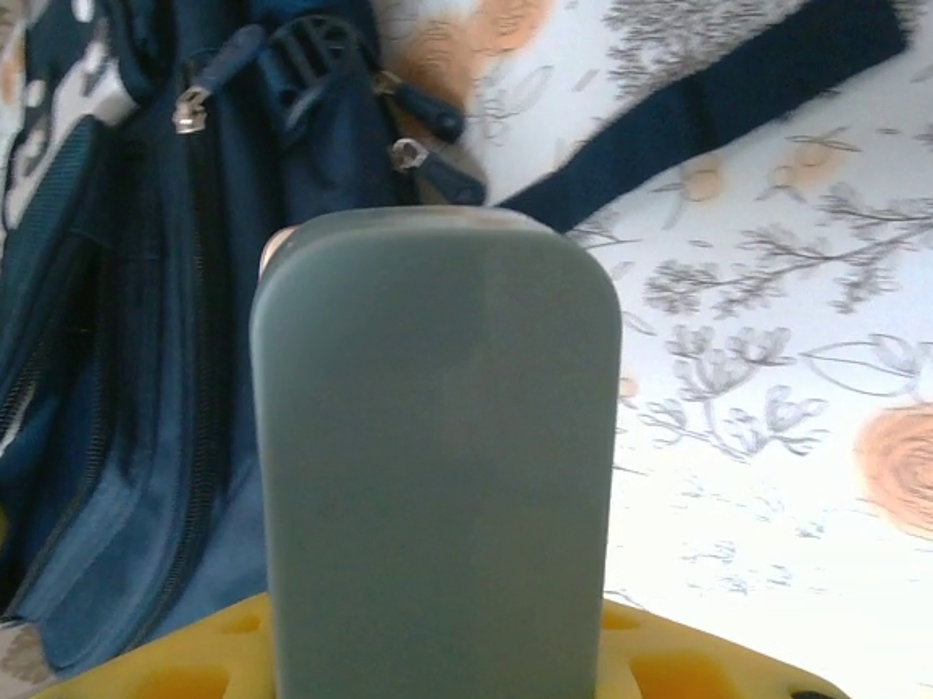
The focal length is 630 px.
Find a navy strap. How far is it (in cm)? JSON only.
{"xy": [833, 37], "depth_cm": 16.7}
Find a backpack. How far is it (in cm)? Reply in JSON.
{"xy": [196, 126], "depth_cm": 21.5}
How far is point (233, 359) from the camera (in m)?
0.22
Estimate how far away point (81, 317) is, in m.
0.24
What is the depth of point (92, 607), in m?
0.25
